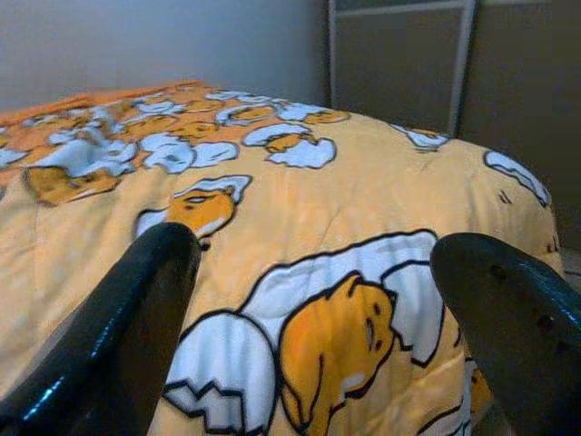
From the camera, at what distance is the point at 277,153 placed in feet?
2.06

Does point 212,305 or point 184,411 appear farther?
point 212,305

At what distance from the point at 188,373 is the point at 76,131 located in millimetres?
814

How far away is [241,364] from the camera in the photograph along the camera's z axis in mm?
312

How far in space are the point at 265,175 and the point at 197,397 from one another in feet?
1.10

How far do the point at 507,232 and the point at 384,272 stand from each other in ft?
0.72

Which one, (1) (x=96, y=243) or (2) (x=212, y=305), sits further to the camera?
(1) (x=96, y=243)

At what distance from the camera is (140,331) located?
0.216ft

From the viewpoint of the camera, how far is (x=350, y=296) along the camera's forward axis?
1.190ft

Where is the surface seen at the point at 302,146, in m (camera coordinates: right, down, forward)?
(0.024, -0.119, 0.640)

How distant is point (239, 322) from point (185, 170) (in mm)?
346

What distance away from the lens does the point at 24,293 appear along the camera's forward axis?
1.064 ft

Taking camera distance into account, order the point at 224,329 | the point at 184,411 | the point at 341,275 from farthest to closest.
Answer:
1. the point at 341,275
2. the point at 224,329
3. the point at 184,411

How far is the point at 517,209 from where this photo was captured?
511mm

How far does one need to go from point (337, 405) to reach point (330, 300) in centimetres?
9.6

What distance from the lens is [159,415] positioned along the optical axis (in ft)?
0.91

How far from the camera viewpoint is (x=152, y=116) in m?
0.96

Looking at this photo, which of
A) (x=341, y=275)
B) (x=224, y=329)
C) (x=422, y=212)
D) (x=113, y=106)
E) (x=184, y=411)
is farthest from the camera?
(x=113, y=106)

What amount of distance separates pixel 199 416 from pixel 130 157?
0.53 metres

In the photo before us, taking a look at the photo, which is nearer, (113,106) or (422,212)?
(422,212)

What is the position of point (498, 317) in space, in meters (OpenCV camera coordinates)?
(0.044, 0.021, 0.077)

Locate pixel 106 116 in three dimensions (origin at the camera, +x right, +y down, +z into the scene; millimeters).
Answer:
(-454, -247, 921)

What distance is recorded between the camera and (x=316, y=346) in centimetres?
33.4
